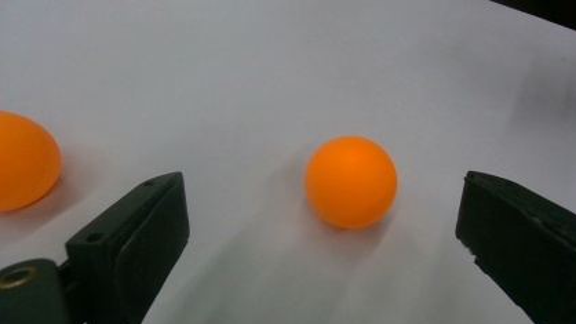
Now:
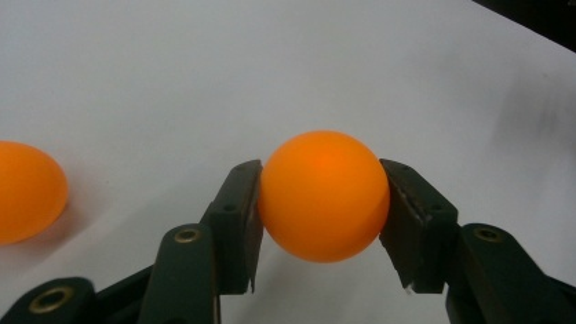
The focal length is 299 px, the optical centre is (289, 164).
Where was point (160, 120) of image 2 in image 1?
[159, 106]
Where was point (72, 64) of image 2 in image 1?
[79, 59]
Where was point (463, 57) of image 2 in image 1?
[473, 46]
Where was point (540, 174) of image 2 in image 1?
[568, 154]
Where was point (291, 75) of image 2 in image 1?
[292, 64]
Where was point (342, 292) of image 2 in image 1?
[345, 270]
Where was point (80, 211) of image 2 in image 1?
[73, 187]
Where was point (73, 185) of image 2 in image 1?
[69, 163]
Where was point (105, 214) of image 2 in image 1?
[98, 189]
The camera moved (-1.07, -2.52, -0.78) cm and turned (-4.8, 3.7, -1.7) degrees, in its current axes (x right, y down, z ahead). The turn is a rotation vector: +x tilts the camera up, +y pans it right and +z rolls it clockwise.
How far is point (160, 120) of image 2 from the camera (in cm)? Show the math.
In image 1: (159, 106)
Lens distortion: small
With the camera's turn undone = (159, 106) rotated by (4.8, -3.7, 1.7) degrees = (135, 73)
Parallax in y = 73 - 120 = -47 px
Pixels from centre = 73 - 164 = -91 px
Depth = (focal length * move down - pixels from centre * move ahead) / parallax = (299 * (-2.52) - (-91) * (-0.78)) / (-47) = (-753.48 - 70.98) / (-47) = -824.46 / (-47) = 17.5 cm
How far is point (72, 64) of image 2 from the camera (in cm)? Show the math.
In image 1: (79, 59)
Lens distortion: small
With the camera's turn undone = (79, 59) rotated by (4.8, -3.7, 1.7) degrees = (44, 17)
Parallax in y = 17 - 64 = -47 px
Pixels from centre = 17 - 164 = -147 px
Depth = (focal length * move down - pixels from centre * move ahead) / parallax = (299 * (-2.52) - (-147) * (-0.78)) / (-47) = (-753.48 - 114.66) / (-47) = -868.14 / (-47) = 18.5 cm
